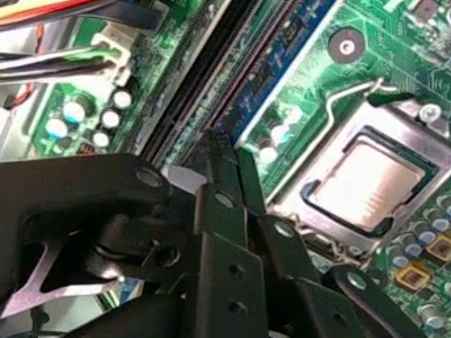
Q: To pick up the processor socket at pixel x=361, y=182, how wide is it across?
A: I'd say 5.7 centimetres.
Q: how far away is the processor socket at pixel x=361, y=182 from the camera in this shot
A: Estimated at 19.4 centimetres.
